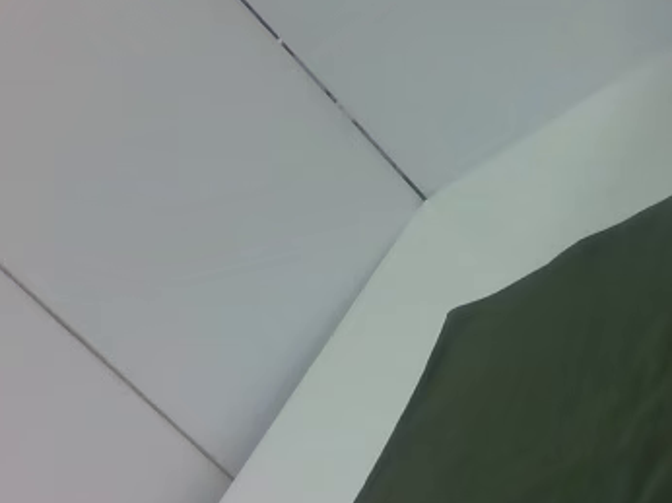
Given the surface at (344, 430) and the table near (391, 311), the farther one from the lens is the table near (391, 311).
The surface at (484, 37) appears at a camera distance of 112.6 cm.
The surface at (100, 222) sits 106.3 cm from the camera.
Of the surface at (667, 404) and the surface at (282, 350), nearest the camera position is the surface at (667, 404).
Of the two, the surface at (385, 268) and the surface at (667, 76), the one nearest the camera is the surface at (667, 76).
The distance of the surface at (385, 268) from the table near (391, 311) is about 14.0 cm.
